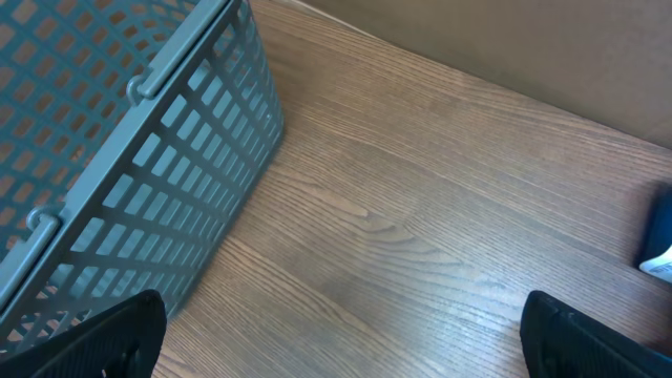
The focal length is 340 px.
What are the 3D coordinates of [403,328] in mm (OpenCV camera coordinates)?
(80, 166, 410)

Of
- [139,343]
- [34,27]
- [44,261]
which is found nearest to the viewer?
[139,343]

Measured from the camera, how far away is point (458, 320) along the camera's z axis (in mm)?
404

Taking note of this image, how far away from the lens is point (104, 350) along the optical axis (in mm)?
73

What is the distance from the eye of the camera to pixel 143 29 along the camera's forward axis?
1.560 ft

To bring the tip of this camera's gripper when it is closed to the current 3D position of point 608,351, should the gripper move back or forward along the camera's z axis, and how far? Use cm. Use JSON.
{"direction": "back", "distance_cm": 3.2}

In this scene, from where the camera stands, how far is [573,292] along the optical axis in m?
0.40

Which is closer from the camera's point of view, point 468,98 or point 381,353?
point 381,353

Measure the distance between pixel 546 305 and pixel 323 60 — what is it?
1.759 ft

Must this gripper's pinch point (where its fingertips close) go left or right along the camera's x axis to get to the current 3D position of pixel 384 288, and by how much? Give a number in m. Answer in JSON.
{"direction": "right", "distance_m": 0.061}

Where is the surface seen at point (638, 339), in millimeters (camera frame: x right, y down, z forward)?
(333, 165, 373)

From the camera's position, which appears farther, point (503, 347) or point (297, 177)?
point (297, 177)

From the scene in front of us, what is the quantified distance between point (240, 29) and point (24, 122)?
0.32 meters

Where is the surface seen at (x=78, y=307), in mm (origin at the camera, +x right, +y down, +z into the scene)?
(-202, 91, 263)

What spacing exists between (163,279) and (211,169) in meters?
0.13

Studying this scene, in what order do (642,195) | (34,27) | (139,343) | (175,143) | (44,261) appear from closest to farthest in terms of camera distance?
(139,343) < (44,261) < (175,143) < (34,27) < (642,195)

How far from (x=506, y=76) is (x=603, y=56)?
0.12 m

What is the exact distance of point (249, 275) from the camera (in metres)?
0.46

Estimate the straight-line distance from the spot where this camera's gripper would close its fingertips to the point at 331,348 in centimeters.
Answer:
35.6

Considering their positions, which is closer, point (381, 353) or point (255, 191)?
point (381, 353)

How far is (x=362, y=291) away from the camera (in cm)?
43.0

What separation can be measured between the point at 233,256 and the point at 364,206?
19.3 centimetres

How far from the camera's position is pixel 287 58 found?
1.861 feet

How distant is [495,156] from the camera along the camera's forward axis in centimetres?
46.2

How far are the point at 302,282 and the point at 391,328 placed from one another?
0.405ft

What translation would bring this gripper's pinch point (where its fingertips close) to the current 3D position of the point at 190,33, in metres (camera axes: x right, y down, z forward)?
(-0.097, -0.139, 0.131)

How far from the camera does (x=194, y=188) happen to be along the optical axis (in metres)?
0.33
